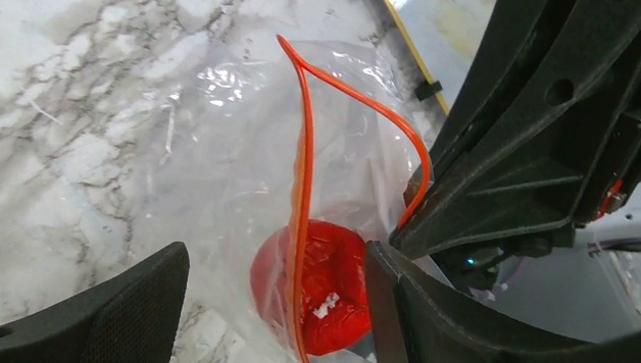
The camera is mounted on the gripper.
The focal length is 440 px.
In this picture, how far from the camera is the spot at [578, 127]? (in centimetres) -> 16.8
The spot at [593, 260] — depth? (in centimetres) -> 76.8
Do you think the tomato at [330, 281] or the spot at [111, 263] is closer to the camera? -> tomato at [330, 281]
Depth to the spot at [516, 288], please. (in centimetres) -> 62.0
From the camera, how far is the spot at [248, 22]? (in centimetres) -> 43.6
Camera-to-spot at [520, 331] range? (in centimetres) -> 7.4
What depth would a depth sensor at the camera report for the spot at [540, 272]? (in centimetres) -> 66.3
